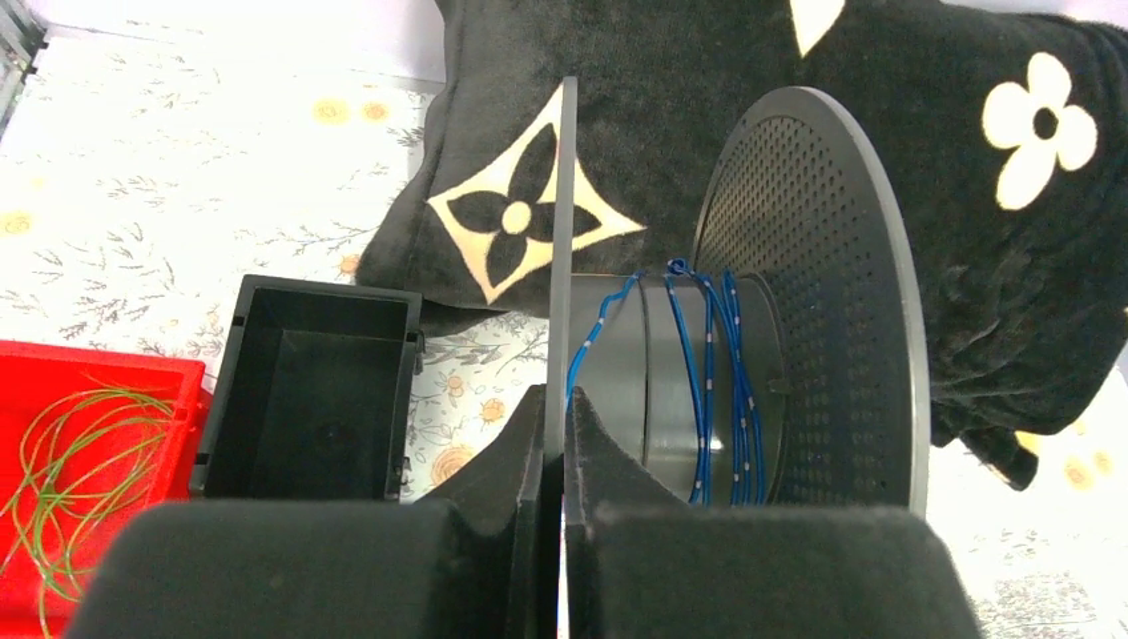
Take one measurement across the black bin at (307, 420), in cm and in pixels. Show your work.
Real span ≈ 11.7 cm
Opposite edges: (217, 384), (407, 406)
Apparent span = sqrt((407 - 217)^2 + (406 - 384)^2) = 191 px
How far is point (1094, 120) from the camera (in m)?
0.405
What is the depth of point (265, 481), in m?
0.406
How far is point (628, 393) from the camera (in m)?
0.155
